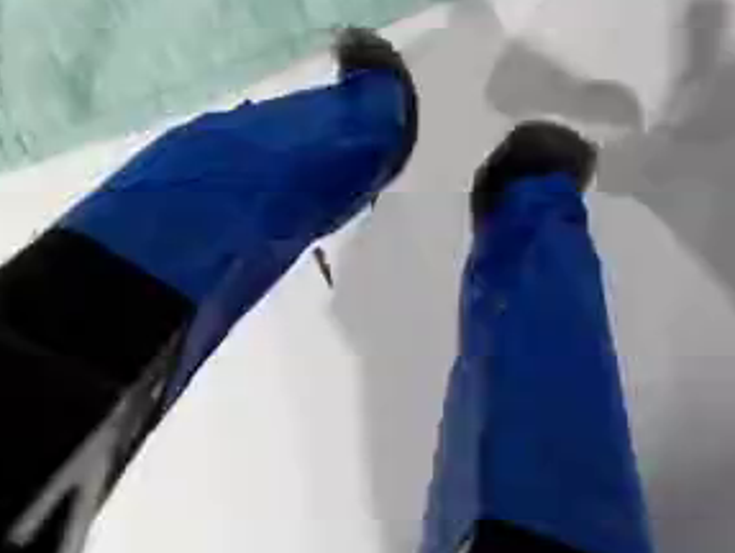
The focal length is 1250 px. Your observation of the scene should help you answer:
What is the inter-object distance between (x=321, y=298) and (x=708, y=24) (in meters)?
0.076

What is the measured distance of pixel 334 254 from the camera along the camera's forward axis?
0.196m

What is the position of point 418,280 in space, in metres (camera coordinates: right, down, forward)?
(0.008, 0.001, 0.189)

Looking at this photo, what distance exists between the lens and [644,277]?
16.5cm

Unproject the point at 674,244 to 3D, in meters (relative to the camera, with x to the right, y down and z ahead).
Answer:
(0.040, -0.004, 0.162)

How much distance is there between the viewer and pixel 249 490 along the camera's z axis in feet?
0.708

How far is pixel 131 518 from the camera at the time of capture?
0.760ft

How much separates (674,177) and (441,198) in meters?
0.037

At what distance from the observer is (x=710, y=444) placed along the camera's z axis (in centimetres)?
16.5

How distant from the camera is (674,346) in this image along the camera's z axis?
16.5 centimetres

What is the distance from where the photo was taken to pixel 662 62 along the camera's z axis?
158 millimetres

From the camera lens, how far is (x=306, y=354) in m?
0.203

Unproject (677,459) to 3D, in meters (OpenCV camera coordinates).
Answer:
(0.042, 0.025, 0.168)

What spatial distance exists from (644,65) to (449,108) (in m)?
0.030

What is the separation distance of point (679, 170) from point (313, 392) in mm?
74

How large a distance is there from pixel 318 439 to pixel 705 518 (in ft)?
0.217

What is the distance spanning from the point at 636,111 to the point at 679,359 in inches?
1.33

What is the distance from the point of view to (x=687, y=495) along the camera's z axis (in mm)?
168
